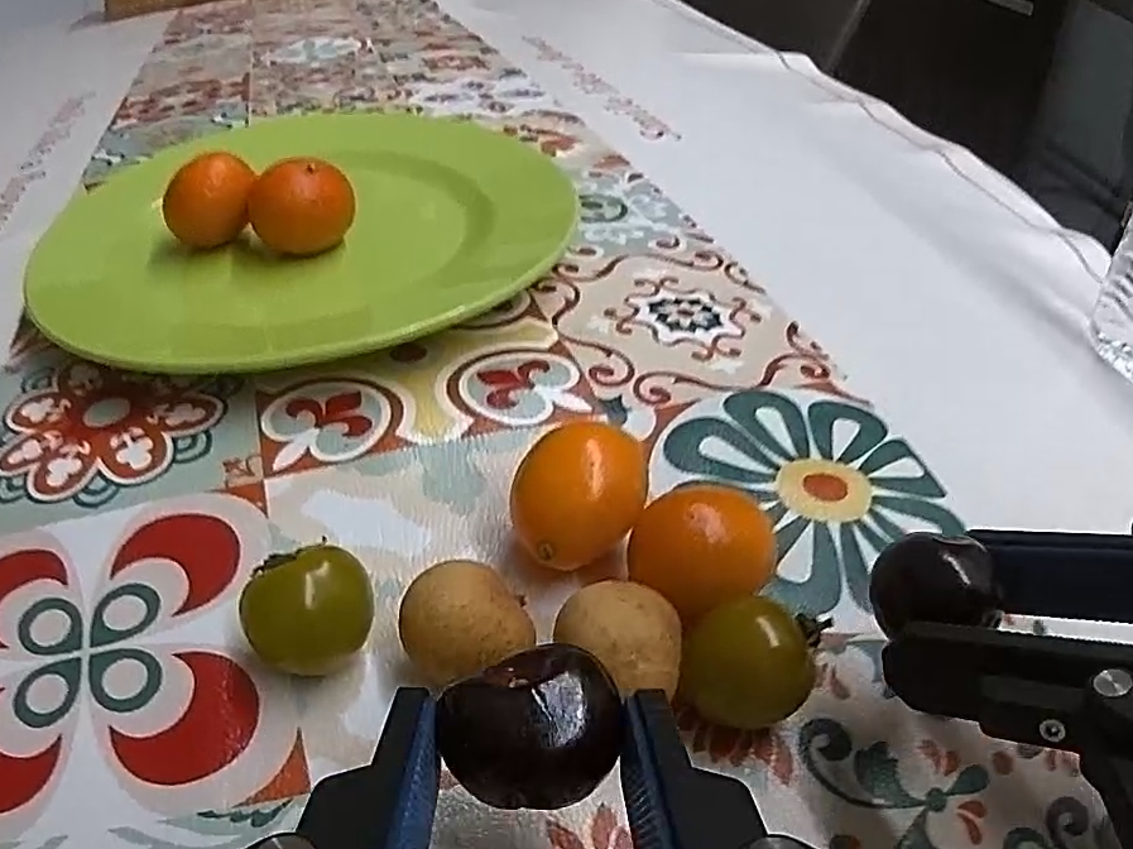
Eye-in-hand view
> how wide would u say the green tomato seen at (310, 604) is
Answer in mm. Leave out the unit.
27
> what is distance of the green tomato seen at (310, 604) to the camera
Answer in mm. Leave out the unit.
150
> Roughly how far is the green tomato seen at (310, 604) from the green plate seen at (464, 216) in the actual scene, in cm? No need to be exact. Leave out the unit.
20
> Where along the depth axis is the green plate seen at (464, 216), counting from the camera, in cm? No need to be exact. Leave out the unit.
30
